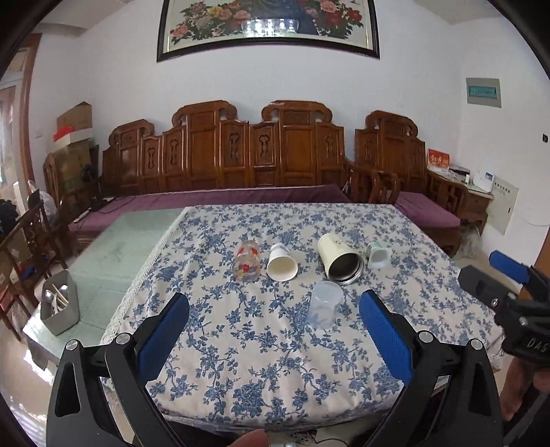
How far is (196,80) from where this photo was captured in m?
1.235

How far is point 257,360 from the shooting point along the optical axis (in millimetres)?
315

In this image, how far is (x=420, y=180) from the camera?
1.462 metres

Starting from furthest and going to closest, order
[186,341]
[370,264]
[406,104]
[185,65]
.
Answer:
[406,104]
[185,65]
[370,264]
[186,341]

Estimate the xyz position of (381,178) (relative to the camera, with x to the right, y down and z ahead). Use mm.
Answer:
(595, -307, 1044)

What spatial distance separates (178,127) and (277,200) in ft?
3.258

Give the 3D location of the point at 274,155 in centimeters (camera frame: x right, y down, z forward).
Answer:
(-0.3, -56.4, 145.7)

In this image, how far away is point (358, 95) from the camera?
1307 mm

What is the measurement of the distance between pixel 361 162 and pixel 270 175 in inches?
28.12

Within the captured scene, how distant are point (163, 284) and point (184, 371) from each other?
25.0cm

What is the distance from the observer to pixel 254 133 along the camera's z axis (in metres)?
1.410

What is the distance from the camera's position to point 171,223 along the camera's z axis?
762mm

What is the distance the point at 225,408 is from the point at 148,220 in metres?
0.800

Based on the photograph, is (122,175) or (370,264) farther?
(122,175)

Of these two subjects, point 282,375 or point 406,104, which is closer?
point 282,375

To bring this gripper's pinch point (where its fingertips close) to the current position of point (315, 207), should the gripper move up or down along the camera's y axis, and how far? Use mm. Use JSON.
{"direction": "up", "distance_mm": 145}

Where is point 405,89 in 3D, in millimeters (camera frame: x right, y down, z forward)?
(1117, -1236, 1230)

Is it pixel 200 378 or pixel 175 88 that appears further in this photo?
pixel 175 88

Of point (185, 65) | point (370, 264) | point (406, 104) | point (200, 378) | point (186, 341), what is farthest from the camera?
point (406, 104)

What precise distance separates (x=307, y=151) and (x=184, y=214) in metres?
1.018

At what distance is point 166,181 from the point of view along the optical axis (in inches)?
58.09

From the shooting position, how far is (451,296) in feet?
1.300

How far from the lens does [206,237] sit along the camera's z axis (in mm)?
663

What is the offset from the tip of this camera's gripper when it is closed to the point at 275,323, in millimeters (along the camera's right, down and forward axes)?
(3, 141, 257)

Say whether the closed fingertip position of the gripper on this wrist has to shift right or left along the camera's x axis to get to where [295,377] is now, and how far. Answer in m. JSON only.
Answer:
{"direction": "right", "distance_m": 0.035}

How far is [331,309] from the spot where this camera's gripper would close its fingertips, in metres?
0.252

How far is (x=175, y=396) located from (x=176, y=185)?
1.525 meters
